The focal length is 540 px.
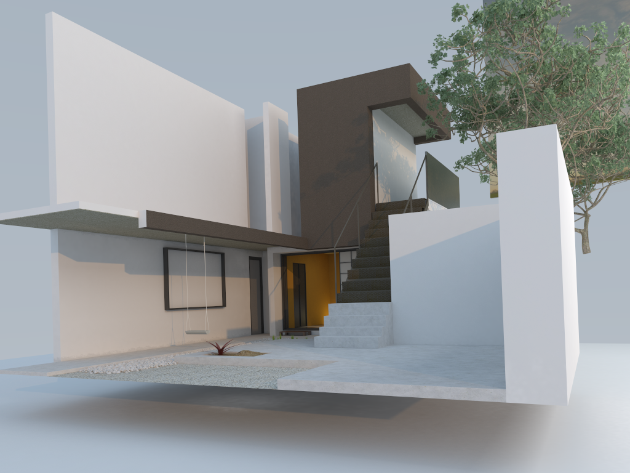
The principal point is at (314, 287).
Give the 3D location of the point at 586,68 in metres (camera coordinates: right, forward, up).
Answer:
(5.08, 10.15, 4.09)

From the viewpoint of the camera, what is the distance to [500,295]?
8613 millimetres

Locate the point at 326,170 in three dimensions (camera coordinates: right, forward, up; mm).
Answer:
(260, 12386, 2665)

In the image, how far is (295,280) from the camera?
47.3ft

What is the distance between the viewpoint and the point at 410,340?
9283 mm

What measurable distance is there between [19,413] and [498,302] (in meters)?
7.58

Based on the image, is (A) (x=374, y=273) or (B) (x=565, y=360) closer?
(B) (x=565, y=360)

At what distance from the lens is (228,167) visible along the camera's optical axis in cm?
1328

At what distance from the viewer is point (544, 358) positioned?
181 inches

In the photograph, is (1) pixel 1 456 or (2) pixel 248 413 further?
(2) pixel 248 413

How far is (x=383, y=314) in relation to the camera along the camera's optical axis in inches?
368

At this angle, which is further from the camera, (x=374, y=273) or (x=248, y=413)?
(x=374, y=273)

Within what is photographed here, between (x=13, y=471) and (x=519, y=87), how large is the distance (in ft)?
30.5

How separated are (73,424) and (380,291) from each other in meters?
5.47

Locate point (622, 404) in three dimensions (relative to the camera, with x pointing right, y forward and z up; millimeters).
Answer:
(4216, 7452, -1604)

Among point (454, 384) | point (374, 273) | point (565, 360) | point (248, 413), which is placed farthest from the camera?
point (374, 273)

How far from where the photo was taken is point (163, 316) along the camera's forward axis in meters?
11.1

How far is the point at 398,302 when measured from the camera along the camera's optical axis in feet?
30.8

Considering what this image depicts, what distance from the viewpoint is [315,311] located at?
15321 millimetres

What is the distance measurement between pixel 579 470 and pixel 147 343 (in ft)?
26.7

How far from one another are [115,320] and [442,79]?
25.0 ft

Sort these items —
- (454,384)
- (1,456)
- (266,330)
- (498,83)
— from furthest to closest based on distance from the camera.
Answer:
1. (266,330)
2. (498,83)
3. (1,456)
4. (454,384)

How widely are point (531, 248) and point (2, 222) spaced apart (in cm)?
738
